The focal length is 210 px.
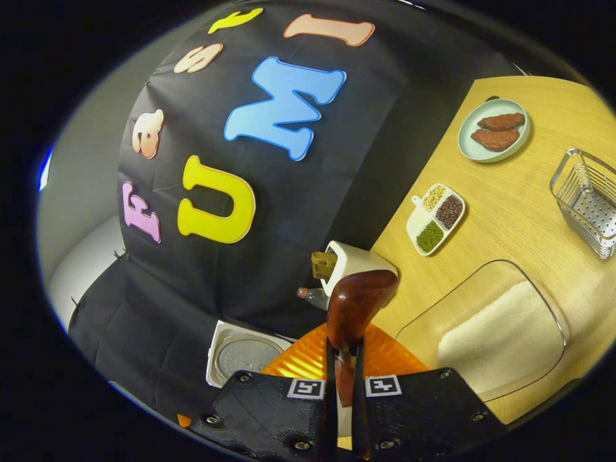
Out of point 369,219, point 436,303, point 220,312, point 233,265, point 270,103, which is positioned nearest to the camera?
point 436,303

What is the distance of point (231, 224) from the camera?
0.70 m

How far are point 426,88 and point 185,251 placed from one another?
3.587 feet

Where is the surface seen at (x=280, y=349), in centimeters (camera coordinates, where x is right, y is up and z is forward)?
(-8.9, -35.3, 46.4)

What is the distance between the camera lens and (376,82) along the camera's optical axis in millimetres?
406

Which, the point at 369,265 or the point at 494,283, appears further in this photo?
the point at 369,265

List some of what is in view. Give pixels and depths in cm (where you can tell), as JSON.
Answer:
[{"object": "wooden table", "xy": [527, 186]}, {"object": "cooker lid", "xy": [238, 351], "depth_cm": 42.5}, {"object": "wire chopstick holder", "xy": [594, 202]}, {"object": "white toaster", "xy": [357, 260], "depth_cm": 45.7}, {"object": "bottle", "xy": [312, 295], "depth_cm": 51.6}, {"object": "dark wooden spoon", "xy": [355, 300], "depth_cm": 8.1}]

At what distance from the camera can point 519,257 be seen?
0.578 feet

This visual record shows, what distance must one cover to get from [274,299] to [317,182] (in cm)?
59.5

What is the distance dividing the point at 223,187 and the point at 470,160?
71.2 cm

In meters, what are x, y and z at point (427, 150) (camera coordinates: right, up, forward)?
(0.337, 0.273, 0.487)

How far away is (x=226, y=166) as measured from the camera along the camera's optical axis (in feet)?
1.99

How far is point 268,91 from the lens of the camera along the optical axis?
0.47 meters

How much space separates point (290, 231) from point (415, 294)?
44.7 centimetres

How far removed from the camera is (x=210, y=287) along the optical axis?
2.805 ft

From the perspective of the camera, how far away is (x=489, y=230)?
25.3 cm

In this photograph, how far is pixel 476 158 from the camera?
0.30 metres

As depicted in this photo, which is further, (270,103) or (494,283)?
(270,103)
